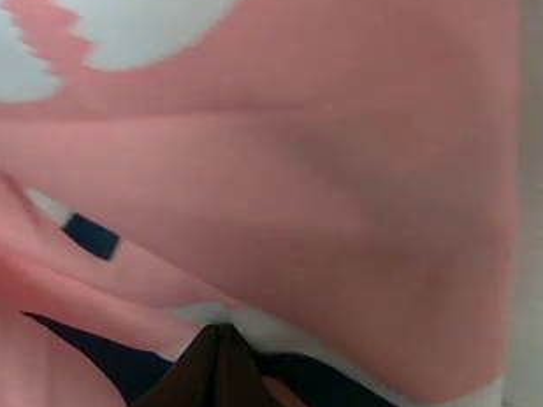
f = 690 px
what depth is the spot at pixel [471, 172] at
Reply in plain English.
The spot at pixel [471, 172] is at a depth of 11.8 centimeters.
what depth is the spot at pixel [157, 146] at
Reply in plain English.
The spot at pixel [157, 146] is at a depth of 12.8 centimeters.
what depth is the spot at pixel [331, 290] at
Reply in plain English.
The spot at pixel [331, 290] is at a depth of 12.9 centimeters.
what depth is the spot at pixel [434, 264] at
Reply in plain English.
The spot at pixel [434, 264] is at a depth of 12.6 centimeters.
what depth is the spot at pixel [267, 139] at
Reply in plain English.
The spot at pixel [267, 139] is at a depth of 12.2 centimeters.
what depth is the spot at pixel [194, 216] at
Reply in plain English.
The spot at pixel [194, 216] is at a depth of 13.0 centimeters.
